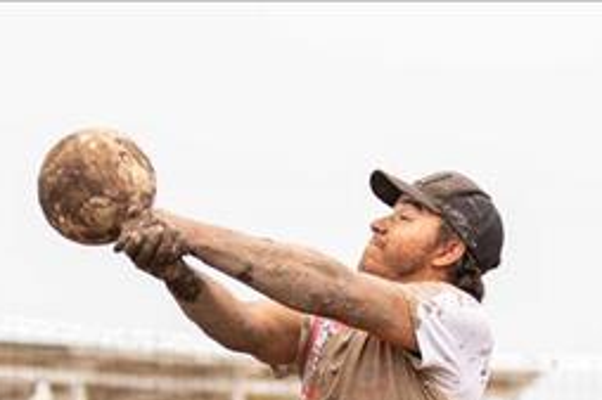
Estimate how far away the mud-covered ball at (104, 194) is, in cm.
489.8
